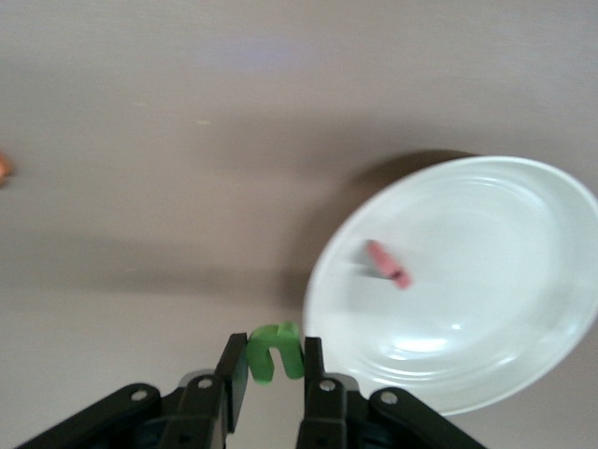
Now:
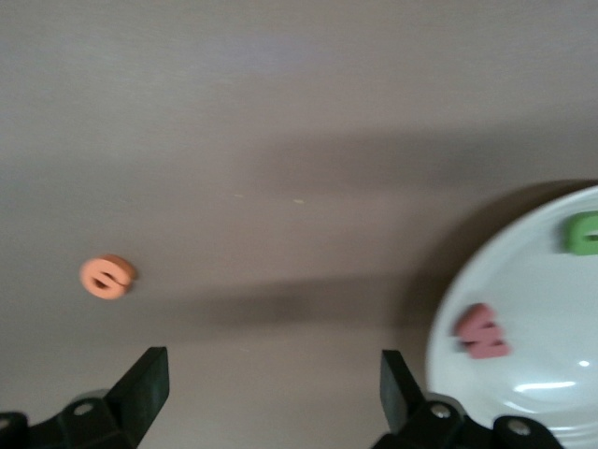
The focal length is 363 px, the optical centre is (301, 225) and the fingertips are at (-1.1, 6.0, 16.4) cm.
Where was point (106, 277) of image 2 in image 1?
out of view
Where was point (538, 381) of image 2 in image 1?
[415, 337]
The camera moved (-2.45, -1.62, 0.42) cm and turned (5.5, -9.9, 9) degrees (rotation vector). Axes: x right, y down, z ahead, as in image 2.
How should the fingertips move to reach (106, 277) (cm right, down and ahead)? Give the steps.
In image 1: out of view, so can't triangulate
Estimated depth: about 21.0 cm
Right of the camera = (x - centre x) * depth / focal length = (106 - 301) * 21.0 / 363 = -11.3 cm
Down from the camera = (y - centre y) * depth / focal length = (277 - 225) * 21.0 / 363 = 3.0 cm
From the fingertips = (right, down, depth) - fingertips = (-11.3, 3.0, 21.0) - (-1.1, 6.0, 16.4) = (-10.2, -3.0, 4.6) cm
Between the fingers? no
